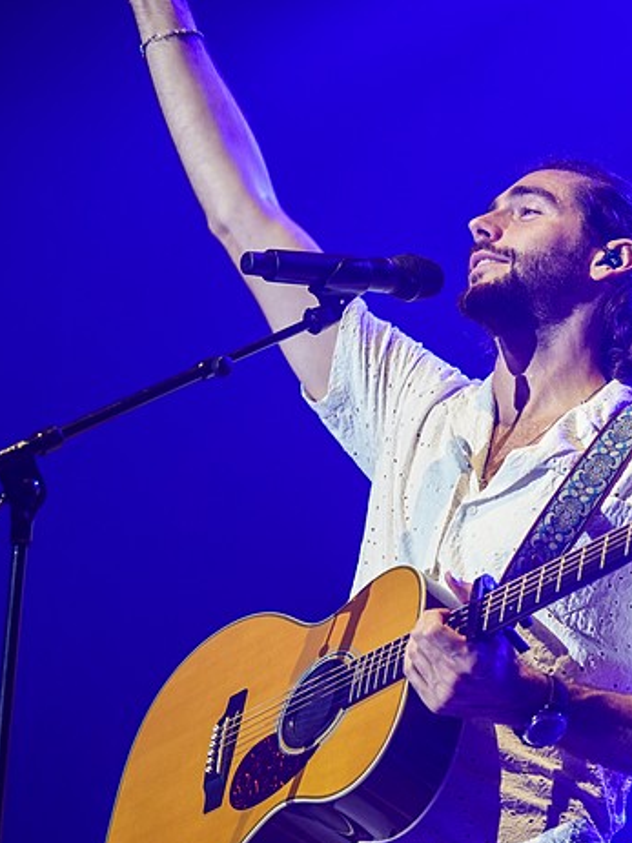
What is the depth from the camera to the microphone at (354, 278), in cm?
295.7
